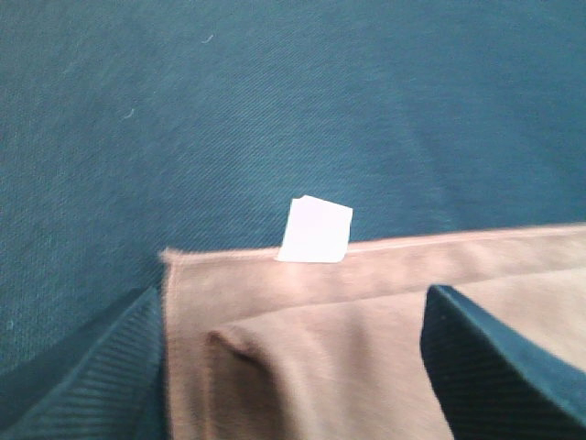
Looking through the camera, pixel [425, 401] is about 202 mm away.
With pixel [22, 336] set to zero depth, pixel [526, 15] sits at 221 mm.
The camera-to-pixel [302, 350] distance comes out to 202 mm.
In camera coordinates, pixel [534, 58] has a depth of 366 mm.
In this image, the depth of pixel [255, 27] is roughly 291 mm.
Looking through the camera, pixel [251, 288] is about 213 mm away.
